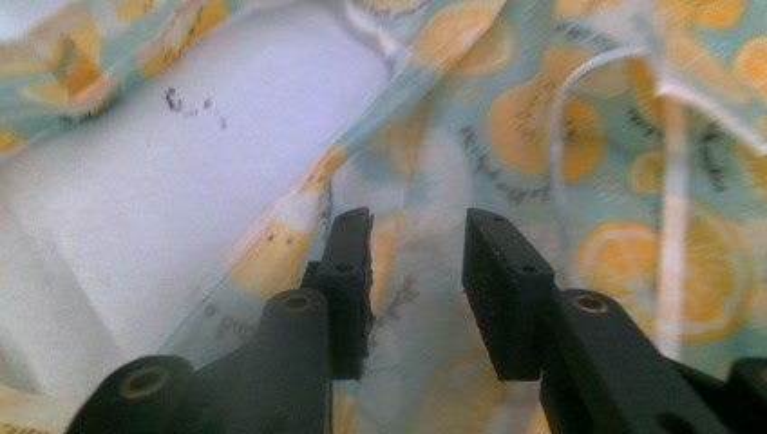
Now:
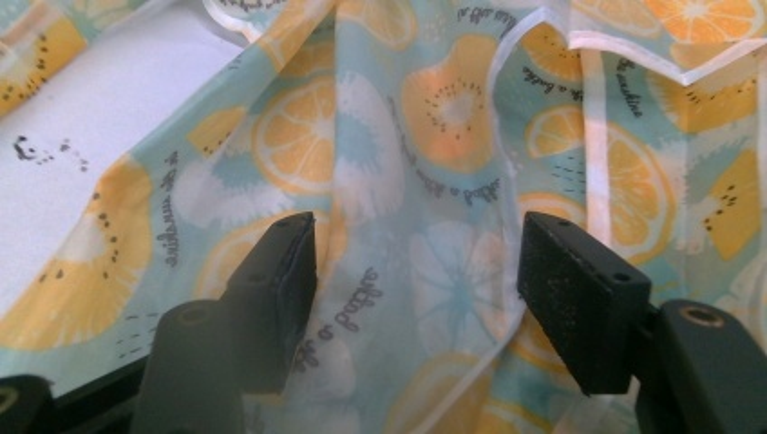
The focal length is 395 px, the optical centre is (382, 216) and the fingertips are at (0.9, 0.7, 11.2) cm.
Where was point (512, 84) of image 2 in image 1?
[618, 122]
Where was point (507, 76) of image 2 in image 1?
[615, 114]
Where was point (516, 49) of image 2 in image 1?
[626, 87]
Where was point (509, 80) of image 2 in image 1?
[616, 118]
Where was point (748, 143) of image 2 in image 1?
out of view
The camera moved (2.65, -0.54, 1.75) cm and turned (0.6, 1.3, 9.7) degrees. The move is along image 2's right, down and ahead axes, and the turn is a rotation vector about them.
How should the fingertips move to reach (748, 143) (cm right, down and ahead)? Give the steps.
In image 1: out of view, so can't triangulate
Estimated depth ≈ 11.9 cm
Right of the camera = (x - centre x) * depth / focal length = (748 - 382) * 11.9 / 395 = 11.0 cm
Down from the camera = (y - centre y) * depth / focal length = (143 - 216) * 11.9 / 395 = -2.2 cm
From the fingertips = (right, down, depth) - fingertips = (11.0, -2.2, 11.9) - (0.9, 0.7, 11.2) = (10.1, -2.9, 0.7) cm
Between the fingers? no
